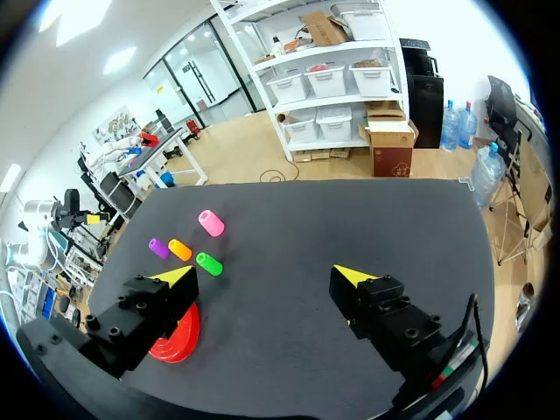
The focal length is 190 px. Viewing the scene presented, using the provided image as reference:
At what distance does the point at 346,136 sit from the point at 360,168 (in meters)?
0.329

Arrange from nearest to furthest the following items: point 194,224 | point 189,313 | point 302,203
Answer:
1. point 189,313
2. point 302,203
3. point 194,224

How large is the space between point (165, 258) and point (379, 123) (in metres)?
1.512

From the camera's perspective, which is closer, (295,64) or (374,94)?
(374,94)

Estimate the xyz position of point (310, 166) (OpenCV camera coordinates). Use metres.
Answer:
(0.375, -0.354, 1.683)

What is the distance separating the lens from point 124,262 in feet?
1.633

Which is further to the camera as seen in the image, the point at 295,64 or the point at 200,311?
the point at 295,64

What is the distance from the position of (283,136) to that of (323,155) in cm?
41.8

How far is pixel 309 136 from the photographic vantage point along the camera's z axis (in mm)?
1667

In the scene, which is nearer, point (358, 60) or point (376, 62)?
point (376, 62)

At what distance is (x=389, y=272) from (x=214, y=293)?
307mm

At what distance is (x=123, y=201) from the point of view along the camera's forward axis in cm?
122.9

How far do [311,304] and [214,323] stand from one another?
0.571ft

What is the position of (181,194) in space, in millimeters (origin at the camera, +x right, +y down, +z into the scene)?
(-321, -36, 621)

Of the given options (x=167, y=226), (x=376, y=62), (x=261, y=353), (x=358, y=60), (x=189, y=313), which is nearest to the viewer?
(x=261, y=353)

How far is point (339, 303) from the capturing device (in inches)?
3.55

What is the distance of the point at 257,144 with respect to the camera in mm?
2363

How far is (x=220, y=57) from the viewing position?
9.748 ft

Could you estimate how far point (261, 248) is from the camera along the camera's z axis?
1.150 ft

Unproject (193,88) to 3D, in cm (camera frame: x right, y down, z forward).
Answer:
(-177.9, -270.8, 344.6)

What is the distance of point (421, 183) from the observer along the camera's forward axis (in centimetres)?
28.5

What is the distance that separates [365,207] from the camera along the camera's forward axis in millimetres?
314

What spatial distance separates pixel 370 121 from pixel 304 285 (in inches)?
55.68
